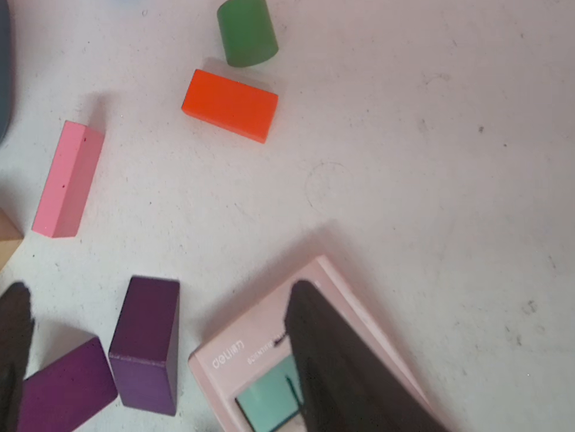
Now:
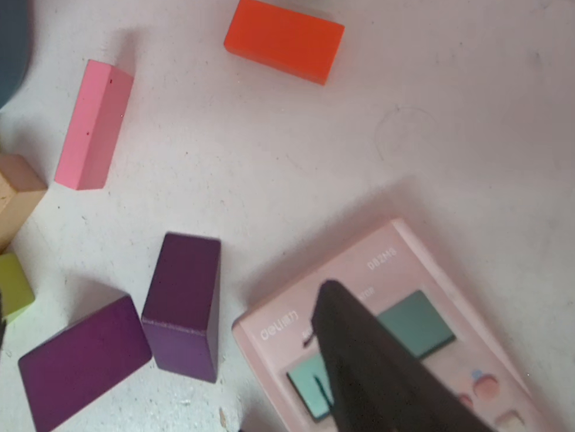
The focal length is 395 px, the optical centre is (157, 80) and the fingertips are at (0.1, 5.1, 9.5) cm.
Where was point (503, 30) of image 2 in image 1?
[398, 101]
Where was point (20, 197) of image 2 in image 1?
out of view
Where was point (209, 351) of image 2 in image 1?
[169, 384]
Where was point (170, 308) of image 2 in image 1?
[134, 344]
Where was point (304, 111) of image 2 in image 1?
[248, 165]
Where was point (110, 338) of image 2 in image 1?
[79, 378]
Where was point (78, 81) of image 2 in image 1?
[55, 139]
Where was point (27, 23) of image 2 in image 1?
[10, 85]
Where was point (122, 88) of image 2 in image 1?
[95, 145]
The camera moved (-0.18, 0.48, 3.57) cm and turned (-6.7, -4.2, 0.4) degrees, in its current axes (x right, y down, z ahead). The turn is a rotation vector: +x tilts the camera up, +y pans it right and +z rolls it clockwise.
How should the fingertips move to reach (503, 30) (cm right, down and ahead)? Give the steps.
Match in image 1: (398, 101)
Lens distortion: small
With the camera's turn undone = (398, 101) rotated by (6.7, 4.2, -0.4) degrees = (440, 53)
Disparity in x = 440 - 503 = -63 px
Pixels from centre = 440 - 157 = 283 px
Depth = (focal length × move right - pixels from centre × move ahead) / disparity = (395 × (-0.18) - 283 × 3.57) / (-63) = (-71.1 - 1010.31) / (-63) = -1081.41 / (-63) = 17.2 cm
Right of the camera ≈ 15.2 cm
Down from the camera ≈ -2.0 cm
From the fingertips = (right, down, depth) - fingertips = (15.2, -2.0, 17.2) - (0.1, 5.1, 9.5) = (15.1, -7.1, 7.7) cm
Would closing now pinch that exact spot? no
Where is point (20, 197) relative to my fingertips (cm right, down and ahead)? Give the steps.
Match in image 1: out of view, so can't triangulate
Depth by eye ≈ 21.2 cm
Right of the camera ≈ -7.3 cm
Down from the camera ≈ 5.8 cm
From the fingertips = (right, down, depth) - fingertips = (-7.3, 5.8, 21.2) - (0.1, 5.1, 9.5) = (-7.4, 0.7, 11.7) cm
Would closing now pinch that exact spot? no
